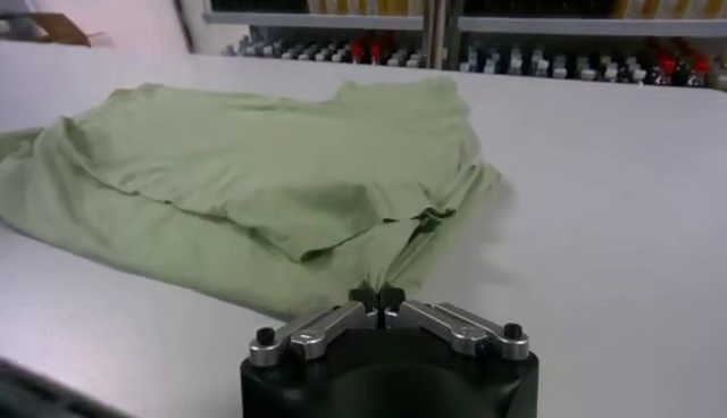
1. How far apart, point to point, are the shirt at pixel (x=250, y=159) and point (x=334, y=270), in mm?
211 millimetres
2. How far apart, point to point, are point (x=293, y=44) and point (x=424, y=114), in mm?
1285 millimetres
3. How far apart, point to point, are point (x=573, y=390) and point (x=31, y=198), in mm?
520 millimetres
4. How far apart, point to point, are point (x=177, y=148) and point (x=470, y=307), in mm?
393 millimetres
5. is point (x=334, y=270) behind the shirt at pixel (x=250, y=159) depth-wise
no
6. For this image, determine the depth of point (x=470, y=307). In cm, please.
27 centimetres
